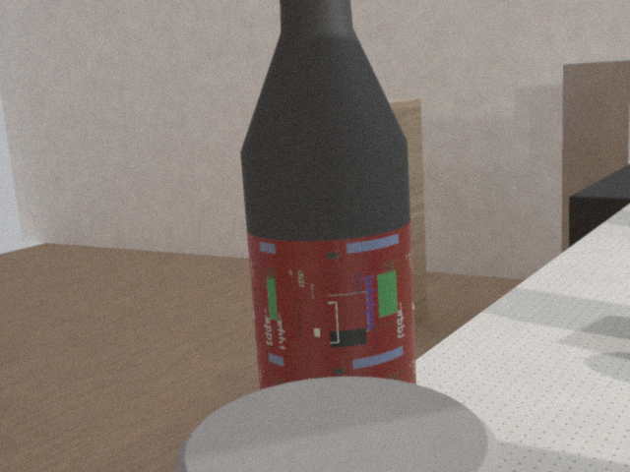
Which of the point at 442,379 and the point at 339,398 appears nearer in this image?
the point at 339,398

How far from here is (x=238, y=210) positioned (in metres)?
4.143

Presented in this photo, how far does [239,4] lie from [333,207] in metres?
3.781

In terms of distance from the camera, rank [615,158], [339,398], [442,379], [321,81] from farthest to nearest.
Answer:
[615,158] → [442,379] → [321,81] → [339,398]

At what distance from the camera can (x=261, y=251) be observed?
0.318 m

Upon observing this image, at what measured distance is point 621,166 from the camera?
8.741 ft

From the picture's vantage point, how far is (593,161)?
8.919ft

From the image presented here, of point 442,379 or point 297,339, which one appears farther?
point 442,379

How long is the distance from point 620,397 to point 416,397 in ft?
1.219

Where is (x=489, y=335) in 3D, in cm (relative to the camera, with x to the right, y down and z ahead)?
(14.5, 8.3, 60.6)

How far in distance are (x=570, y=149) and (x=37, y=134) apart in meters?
3.503

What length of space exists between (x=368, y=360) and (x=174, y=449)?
1.803m

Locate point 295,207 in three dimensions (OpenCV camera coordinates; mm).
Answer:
(-8, -12, 301)

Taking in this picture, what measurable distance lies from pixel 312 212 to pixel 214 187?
12.950 feet

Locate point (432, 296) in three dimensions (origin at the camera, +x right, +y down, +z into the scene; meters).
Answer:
(0.522, 0.269, 3.230)

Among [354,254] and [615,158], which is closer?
[354,254]

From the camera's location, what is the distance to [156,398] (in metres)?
2.331

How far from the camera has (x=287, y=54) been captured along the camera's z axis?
12.13 inches

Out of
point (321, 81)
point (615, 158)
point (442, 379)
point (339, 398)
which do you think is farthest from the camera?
point (615, 158)

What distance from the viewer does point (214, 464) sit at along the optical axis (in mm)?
137

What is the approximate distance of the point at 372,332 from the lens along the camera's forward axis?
314 mm

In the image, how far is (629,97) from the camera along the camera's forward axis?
102.43 inches

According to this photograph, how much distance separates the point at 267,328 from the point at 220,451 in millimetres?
184
